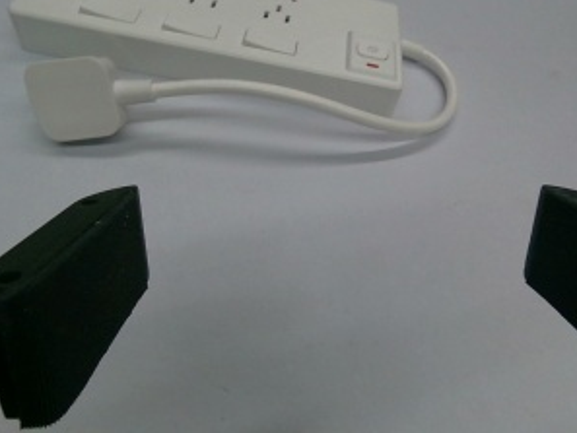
Q: Report the longest visible dimension of the plug near <78, 98>.
A. 7 cm B. 5 cm C. 2 cm D. 4 cm
A: B.
Q: Say which is nearer to the lens: the plug near <78, 98> or the power strip near <183, 22>.
A. the power strip B. the plug
A: B.
Q: Quick one: is the plug near <78, 98> under 2 cm wide?
A. No B. Yes
A: A.
